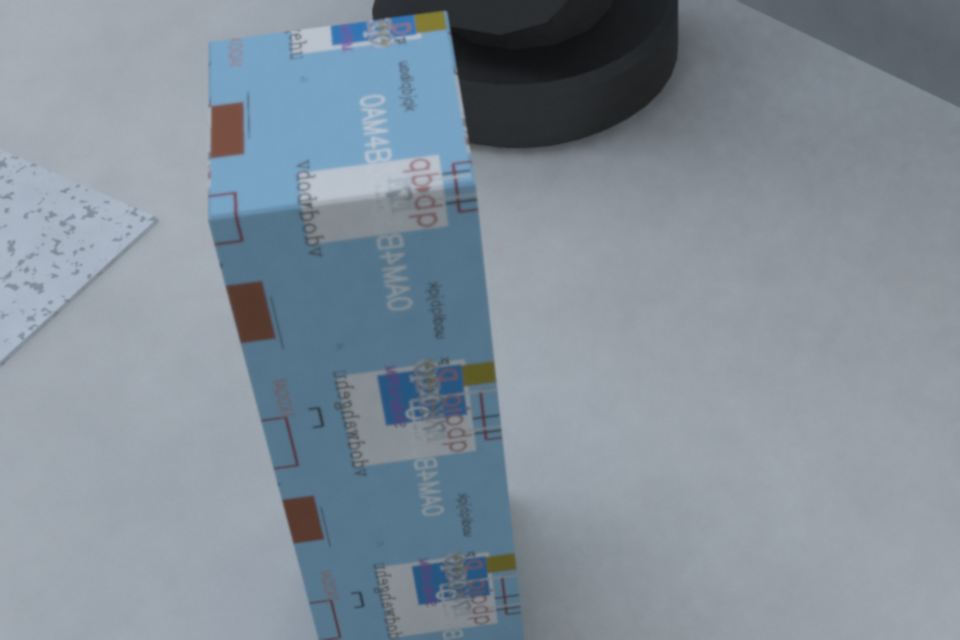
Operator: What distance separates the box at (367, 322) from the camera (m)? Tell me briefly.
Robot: 0.432 m, roughly.
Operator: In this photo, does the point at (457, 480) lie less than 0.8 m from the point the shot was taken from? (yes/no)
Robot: Yes
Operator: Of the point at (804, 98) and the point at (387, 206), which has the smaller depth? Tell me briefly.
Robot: the point at (387, 206)
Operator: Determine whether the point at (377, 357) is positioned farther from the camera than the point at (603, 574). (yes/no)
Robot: No
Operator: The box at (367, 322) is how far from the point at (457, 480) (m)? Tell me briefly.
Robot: About 0.071 m, straight-line.
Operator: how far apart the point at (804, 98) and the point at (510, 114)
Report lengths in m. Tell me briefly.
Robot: roughly 0.134 m
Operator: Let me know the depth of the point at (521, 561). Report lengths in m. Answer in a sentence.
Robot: The depth is 0.581 m.
